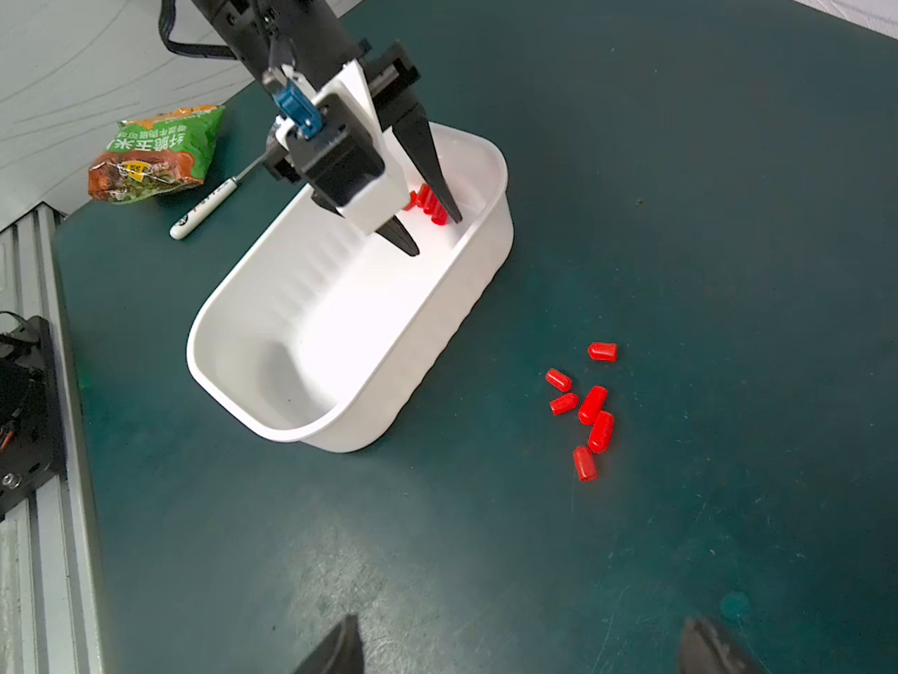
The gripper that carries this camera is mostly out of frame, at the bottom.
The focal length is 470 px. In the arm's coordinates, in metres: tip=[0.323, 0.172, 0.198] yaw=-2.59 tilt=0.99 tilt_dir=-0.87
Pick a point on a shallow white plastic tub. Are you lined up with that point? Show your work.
Shallow white plastic tub: at (328, 321)
Spot straight below the gripper: (585, 665)
Gap right in the image ≈ -0.207 m
Gap up in the image ≈ 0.244 m
Image right, in the arm's axes = (cos(yaw), sin(yaw)) = (cos(-2.59), sin(-2.59)) = (-0.852, -0.524)
Image up, in the arm's axes = (-sin(yaw), cos(yaw)) = (0.524, -0.852)
Move = gap right × image right + gap up × image up = -0.207 × (-0.852, -0.524) + 0.244 × (0.524, -0.852) = (0.304, -0.099) m
Goal = tip + move = (0.323, 0.172) + (0.304, -0.099) = (0.627, 0.073) m
Distance to move = √(0.304² + (-0.099)²) = 0.320 m
Lined up (within 0.02 m)? 0.320 ≥ 0.02, so no
